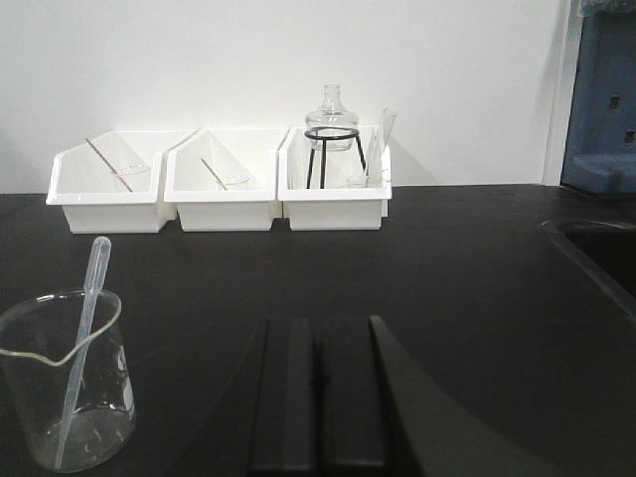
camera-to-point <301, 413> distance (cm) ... 8
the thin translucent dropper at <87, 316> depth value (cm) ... 33
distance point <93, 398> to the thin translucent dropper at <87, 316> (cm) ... 5
